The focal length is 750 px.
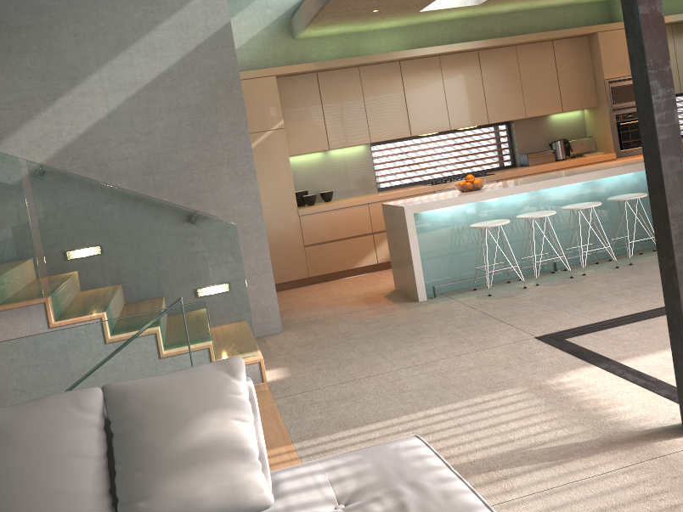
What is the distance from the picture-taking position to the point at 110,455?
2602mm

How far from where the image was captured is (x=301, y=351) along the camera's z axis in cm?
601

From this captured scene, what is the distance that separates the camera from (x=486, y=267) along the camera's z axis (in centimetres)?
730

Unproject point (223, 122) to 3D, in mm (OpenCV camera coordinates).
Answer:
(-1022, -1158, 6474)

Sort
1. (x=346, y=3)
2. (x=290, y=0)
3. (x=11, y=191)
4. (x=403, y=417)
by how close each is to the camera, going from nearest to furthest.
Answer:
(x=403, y=417) < (x=11, y=191) < (x=346, y=3) < (x=290, y=0)

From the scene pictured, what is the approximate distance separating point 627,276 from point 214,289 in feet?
12.0

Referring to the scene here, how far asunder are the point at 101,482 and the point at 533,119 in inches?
336

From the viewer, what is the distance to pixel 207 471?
8.11 ft

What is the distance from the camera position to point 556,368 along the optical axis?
180 inches

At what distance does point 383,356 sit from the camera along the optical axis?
5473 mm

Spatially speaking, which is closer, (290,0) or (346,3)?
(346,3)

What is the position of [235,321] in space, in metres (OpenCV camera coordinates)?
(-0.74, 0.45, 5.34)

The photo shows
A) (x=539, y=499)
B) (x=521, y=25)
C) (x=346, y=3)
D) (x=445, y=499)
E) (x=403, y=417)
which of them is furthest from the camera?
(x=521, y=25)

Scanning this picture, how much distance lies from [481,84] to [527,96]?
0.66m

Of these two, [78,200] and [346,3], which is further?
[346,3]

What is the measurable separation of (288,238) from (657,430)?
226 inches

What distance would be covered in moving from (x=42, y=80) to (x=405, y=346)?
143 inches

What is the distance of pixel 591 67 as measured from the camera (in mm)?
9584

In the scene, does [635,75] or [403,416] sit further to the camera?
[403,416]

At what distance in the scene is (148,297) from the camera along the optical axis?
5.20 m

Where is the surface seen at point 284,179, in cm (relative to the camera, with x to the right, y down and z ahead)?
(-66, -89, 868)

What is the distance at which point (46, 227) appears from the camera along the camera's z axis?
5016 millimetres

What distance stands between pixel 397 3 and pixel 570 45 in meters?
2.96
